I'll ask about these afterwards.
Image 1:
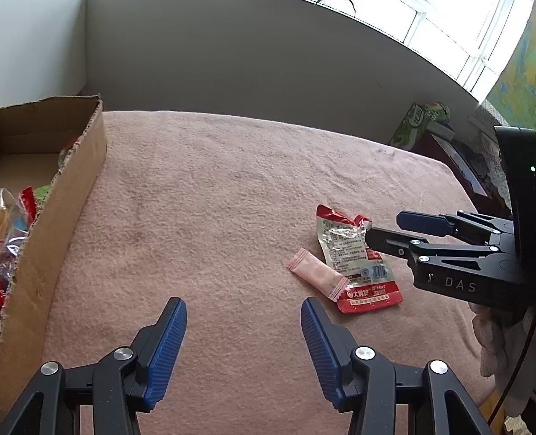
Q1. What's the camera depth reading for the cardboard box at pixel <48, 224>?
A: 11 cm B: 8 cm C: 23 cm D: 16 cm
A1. A: 11 cm

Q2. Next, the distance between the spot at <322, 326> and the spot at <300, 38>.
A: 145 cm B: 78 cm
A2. B: 78 cm

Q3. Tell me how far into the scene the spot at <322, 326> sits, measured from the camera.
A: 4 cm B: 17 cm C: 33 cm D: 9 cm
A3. D: 9 cm

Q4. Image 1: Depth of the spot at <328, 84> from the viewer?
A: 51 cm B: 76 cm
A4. B: 76 cm

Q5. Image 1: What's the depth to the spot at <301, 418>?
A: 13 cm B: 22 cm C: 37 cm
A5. A: 13 cm

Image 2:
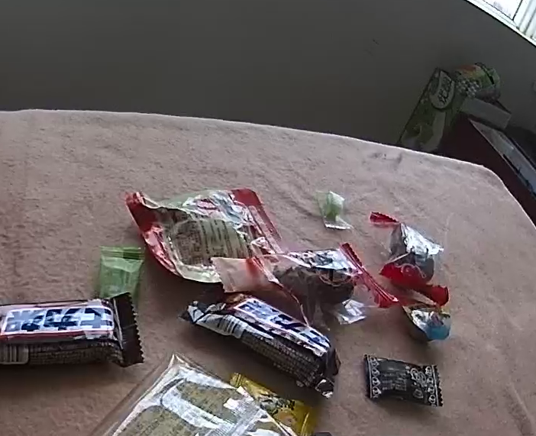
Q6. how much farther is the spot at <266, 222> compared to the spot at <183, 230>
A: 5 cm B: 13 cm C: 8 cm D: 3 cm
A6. A: 5 cm

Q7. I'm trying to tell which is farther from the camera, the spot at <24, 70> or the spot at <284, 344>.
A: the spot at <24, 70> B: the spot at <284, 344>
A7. A: the spot at <24, 70>

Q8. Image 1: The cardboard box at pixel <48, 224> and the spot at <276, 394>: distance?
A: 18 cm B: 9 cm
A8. A: 18 cm

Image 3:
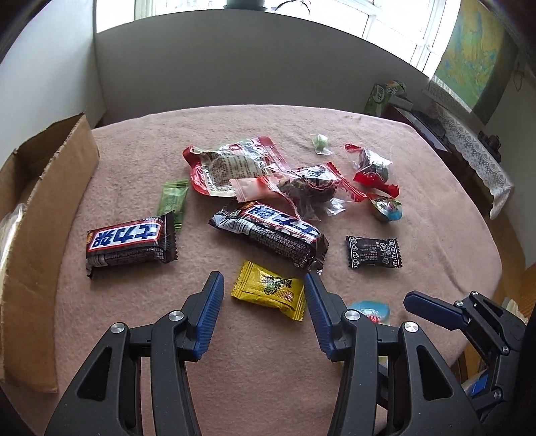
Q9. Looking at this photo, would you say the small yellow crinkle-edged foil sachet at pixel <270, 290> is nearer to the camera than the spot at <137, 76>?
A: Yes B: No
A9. A: Yes

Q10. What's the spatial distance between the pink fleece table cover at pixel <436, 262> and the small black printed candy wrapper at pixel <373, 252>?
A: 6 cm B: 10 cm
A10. B: 10 cm

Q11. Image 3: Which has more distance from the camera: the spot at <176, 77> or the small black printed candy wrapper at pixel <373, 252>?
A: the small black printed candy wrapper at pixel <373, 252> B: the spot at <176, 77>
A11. B: the spot at <176, 77>

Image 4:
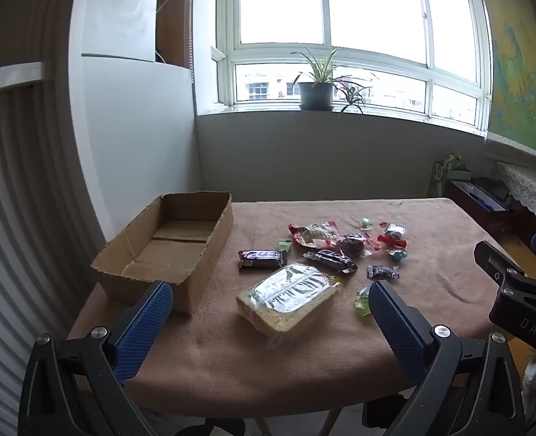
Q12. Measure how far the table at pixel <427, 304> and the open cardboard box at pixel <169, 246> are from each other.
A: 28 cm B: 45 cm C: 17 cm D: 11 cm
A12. B: 45 cm

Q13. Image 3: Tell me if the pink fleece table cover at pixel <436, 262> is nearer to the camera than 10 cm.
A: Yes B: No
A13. B: No

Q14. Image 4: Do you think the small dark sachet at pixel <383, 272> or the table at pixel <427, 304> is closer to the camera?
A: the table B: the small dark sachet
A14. A: the table

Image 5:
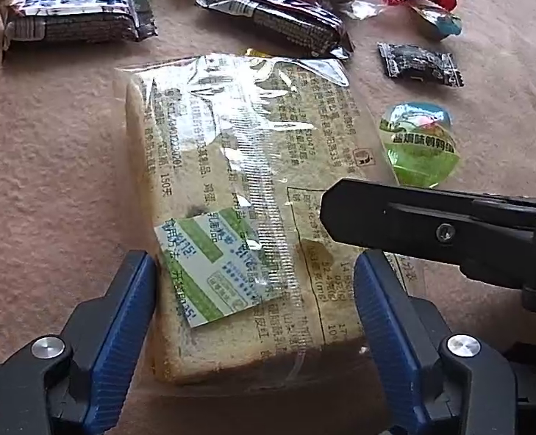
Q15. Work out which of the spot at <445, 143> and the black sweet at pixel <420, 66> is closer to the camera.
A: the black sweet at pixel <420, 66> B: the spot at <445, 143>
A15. B: the spot at <445, 143>

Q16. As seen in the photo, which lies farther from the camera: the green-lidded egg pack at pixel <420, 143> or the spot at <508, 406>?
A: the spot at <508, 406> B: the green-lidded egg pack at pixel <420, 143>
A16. B: the green-lidded egg pack at pixel <420, 143>

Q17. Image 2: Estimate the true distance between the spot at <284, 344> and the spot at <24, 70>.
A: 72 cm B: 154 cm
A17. A: 72 cm

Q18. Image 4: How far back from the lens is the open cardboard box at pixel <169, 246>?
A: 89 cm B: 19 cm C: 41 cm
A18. C: 41 cm

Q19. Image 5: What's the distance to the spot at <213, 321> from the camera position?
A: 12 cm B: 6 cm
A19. A: 12 cm

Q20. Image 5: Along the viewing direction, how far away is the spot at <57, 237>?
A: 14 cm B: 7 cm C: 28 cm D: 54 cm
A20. A: 14 cm

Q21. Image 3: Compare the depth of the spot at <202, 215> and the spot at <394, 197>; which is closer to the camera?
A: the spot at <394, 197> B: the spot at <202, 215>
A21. B: the spot at <202, 215>

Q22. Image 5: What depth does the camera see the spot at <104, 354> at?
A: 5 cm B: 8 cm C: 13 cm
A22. B: 8 cm

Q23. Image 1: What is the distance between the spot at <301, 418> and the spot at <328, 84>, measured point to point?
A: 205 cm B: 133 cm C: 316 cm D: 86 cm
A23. D: 86 cm

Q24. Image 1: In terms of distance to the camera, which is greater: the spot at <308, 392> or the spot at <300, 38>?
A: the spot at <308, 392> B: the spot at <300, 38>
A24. B: the spot at <300, 38>

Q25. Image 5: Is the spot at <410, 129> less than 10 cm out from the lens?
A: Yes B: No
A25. B: No

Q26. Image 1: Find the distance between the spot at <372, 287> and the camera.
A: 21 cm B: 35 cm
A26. A: 21 cm

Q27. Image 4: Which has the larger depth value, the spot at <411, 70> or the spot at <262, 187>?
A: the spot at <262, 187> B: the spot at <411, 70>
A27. B: the spot at <411, 70>

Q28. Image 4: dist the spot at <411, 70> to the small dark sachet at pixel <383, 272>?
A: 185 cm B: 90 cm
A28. A: 185 cm

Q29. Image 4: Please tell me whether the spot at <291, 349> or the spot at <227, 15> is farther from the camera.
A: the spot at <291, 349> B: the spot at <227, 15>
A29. B: the spot at <227, 15>

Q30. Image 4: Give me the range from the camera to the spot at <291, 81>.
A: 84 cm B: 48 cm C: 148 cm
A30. C: 148 cm

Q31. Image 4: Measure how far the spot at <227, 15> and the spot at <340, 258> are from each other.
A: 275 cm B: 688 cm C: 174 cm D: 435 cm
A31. C: 174 cm

